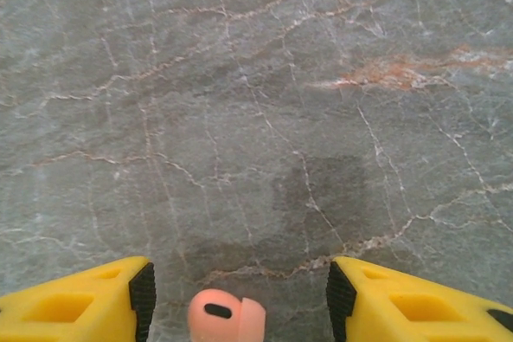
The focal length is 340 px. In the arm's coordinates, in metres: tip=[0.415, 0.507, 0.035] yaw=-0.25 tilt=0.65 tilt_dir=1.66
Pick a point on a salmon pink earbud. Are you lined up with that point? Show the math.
Salmon pink earbud: at (223, 321)
Going straight down, the gripper lands at: (248, 265)
Offset right in the picture ~ -0.004 m
Offset up in the picture ~ -0.011 m
Picture right, in the arm's axes = (cos(yaw), sin(yaw)) = (cos(-0.25), sin(-0.25)) = (0.969, -0.247)
Picture up, in the arm's axes = (-sin(yaw), cos(yaw)) = (0.247, 0.969)
Move = offset right * picture right + offset up * picture up = -0.004 * (0.969, -0.247) + (-0.011) * (0.247, 0.969) = (-0.007, -0.010) m
Target = tip + move = (0.415, 0.507) + (-0.007, -0.010) = (0.408, 0.497) m
Length of the move = sqrt((-0.007)**2 + (-0.010)**2) = 0.012 m
Lined up (within 0.02 m)? 0.012 < 0.02, so yes
